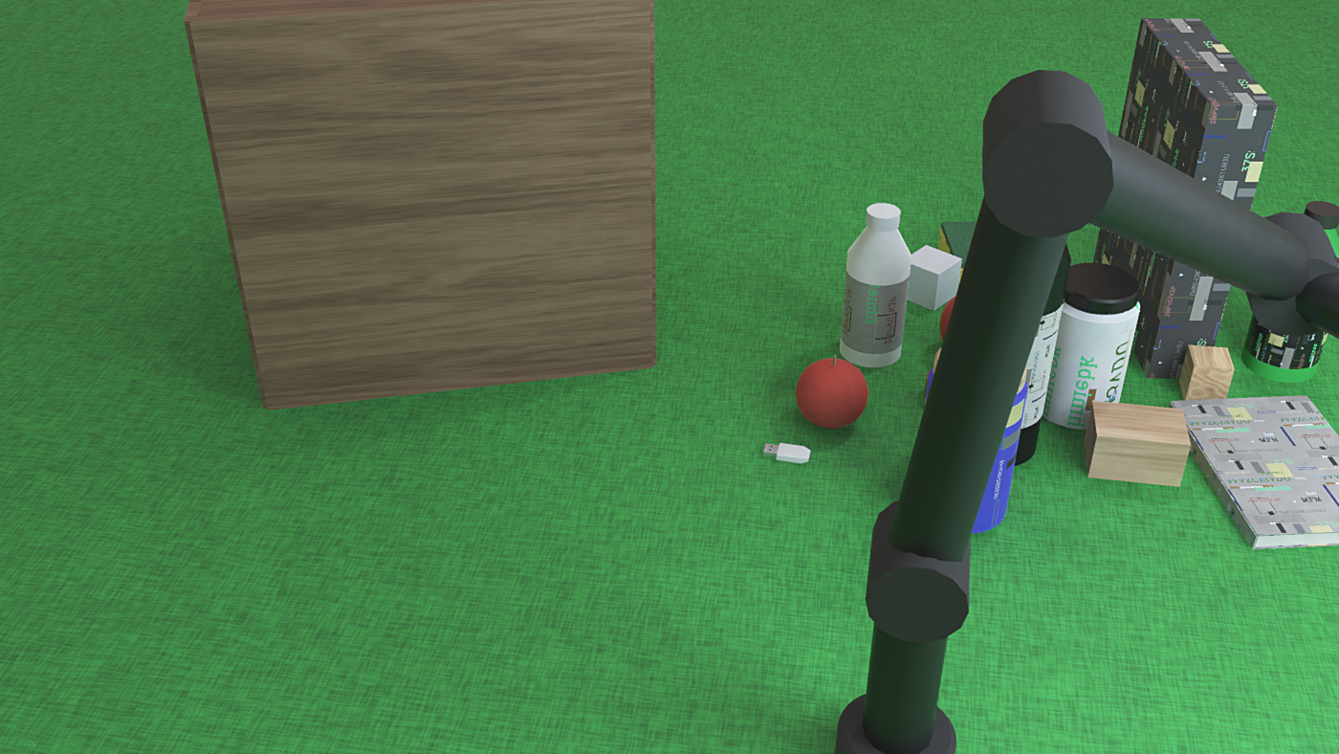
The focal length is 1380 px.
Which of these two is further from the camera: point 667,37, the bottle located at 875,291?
Point 667,37

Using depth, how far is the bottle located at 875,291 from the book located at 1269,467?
36.4 cm

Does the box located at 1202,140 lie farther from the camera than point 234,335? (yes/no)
No

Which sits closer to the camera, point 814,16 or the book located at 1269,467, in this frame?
The book located at 1269,467

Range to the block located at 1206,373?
123.0 cm

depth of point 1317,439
118.1 cm

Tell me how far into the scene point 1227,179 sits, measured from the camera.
116.8 cm

